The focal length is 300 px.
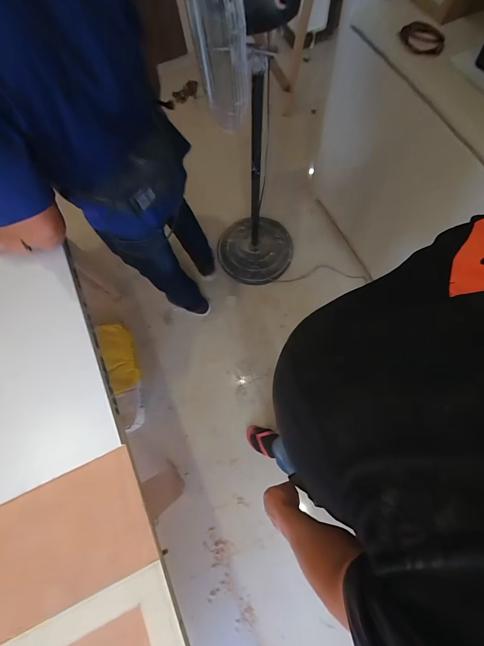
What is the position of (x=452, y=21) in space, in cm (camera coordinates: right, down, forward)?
(64.0, -91.6, 87.2)

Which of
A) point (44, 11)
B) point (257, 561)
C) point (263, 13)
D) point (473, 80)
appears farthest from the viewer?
point (257, 561)

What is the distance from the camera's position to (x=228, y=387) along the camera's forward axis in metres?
1.473

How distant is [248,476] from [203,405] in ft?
1.221

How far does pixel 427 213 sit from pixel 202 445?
60.24 inches

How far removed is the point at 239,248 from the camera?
1.625 m

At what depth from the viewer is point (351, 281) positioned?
1.582 meters

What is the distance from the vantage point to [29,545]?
634 millimetres

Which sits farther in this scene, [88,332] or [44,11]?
[88,332]

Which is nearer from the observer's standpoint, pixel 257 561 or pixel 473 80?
pixel 473 80

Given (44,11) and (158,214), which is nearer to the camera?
(44,11)

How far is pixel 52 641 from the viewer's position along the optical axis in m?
0.576

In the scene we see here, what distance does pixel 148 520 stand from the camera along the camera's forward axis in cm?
62.7

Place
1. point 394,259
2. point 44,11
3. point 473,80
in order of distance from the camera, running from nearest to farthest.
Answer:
point 44,11 → point 473,80 → point 394,259

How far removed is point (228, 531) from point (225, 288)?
109.1cm

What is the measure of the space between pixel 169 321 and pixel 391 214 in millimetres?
1263

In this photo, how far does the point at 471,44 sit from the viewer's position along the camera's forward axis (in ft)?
2.811

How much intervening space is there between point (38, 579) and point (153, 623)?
247 millimetres

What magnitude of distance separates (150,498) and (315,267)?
132.4 centimetres

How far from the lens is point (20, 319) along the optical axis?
77.9cm

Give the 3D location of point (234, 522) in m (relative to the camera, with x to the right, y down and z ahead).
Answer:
(-0.032, 0.836, 1.281)

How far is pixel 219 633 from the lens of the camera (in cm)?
115.0

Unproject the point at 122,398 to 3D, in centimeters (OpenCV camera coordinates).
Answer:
(-54.2, 34.4, 139.5)
